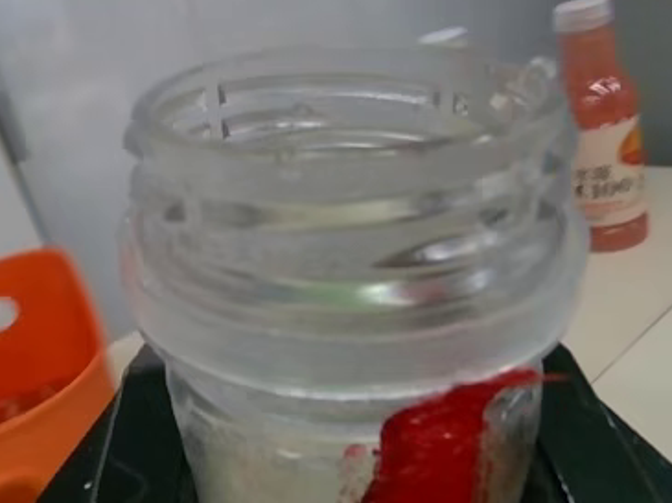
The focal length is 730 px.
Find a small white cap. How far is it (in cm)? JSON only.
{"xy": [586, 13], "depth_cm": 54.9}
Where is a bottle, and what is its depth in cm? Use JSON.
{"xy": [612, 157], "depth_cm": 56.5}
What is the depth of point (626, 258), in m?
0.57
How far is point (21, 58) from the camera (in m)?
0.67
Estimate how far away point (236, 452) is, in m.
0.06
